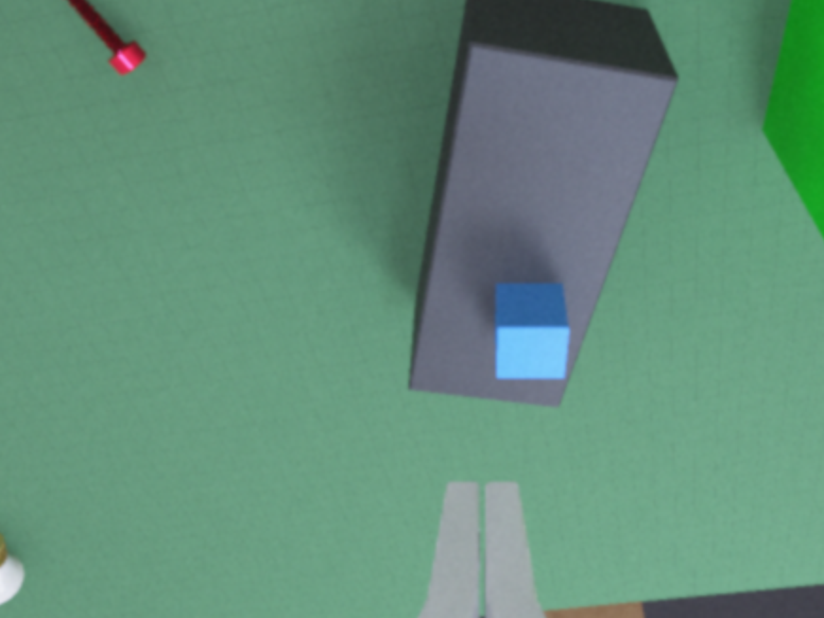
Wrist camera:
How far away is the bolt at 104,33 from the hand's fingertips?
172 millimetres

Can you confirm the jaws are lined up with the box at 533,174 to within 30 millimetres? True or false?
true

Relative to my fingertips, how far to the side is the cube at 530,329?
right 12 millimetres

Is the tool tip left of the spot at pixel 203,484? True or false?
false

